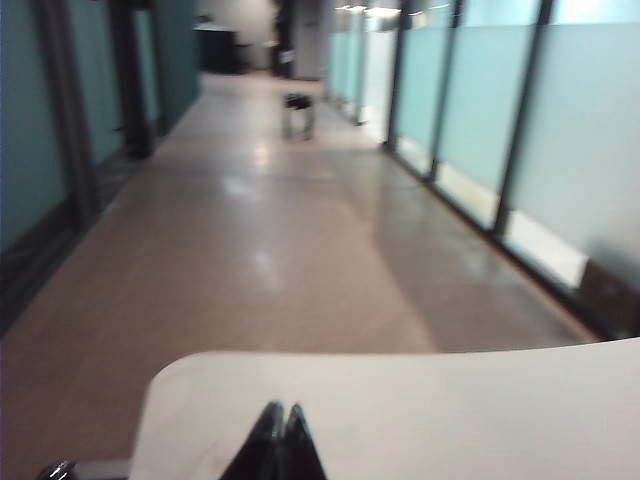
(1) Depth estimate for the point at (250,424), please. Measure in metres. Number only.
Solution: 0.37
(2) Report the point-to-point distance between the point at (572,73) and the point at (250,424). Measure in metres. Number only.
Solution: 2.04
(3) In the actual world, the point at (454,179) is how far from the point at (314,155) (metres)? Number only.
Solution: 1.27
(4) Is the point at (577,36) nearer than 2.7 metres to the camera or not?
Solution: yes
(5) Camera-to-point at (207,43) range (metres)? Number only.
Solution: 5.56
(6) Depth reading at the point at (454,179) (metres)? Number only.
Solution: 3.07
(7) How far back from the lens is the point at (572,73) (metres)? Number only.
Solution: 1.88
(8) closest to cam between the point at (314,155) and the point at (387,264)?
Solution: point at (387,264)
